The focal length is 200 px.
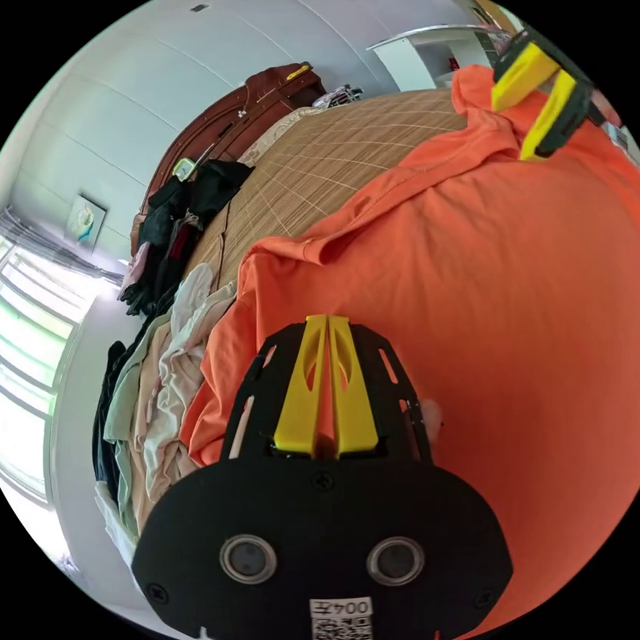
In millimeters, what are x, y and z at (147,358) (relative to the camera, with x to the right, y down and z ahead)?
(-445, 97, 410)

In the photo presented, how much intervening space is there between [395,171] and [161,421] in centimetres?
59.1

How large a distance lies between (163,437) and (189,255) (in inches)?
53.06

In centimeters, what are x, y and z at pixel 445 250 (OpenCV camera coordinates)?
(11.9, -6.7, 16.7)

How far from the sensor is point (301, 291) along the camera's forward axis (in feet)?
0.856

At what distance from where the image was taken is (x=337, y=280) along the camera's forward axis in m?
0.236

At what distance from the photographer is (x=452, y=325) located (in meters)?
0.143

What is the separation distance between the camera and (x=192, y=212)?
122.4 centimetres

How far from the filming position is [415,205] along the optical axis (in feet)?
0.672

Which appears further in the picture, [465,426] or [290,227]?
[290,227]

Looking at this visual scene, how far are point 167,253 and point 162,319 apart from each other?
98.3 cm

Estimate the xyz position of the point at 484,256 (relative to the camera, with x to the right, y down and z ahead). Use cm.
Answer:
(14.6, -5.7, 14.2)

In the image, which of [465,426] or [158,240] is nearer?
[465,426]

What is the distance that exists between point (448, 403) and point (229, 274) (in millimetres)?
525

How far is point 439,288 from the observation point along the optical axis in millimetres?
159

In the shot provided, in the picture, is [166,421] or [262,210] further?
[262,210]

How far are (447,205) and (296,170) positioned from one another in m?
0.564

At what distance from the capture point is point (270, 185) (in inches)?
25.78

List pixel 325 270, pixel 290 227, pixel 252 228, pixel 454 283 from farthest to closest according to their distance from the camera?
1. pixel 252 228
2. pixel 290 227
3. pixel 325 270
4. pixel 454 283

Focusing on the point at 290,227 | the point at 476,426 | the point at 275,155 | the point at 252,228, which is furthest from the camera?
the point at 275,155

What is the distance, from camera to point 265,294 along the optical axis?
10.28 inches

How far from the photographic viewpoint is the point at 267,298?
10.17 inches

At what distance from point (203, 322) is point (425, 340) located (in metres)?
0.346
